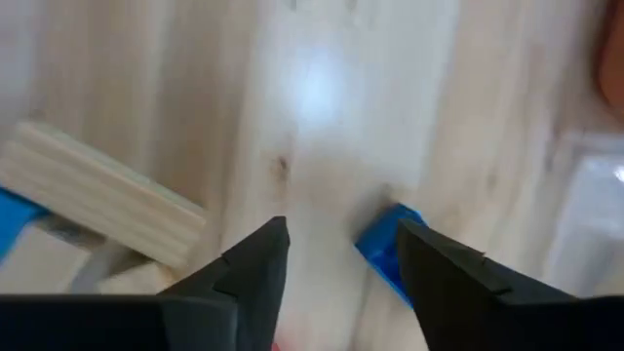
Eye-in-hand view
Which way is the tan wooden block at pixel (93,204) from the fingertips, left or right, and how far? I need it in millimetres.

left: 97

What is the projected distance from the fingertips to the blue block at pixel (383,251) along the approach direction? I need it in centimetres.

3.4

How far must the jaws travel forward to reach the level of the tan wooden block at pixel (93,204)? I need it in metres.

0.015

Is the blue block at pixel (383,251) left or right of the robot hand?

right

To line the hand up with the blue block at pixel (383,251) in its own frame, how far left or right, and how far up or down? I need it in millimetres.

right: 23 and down: 31

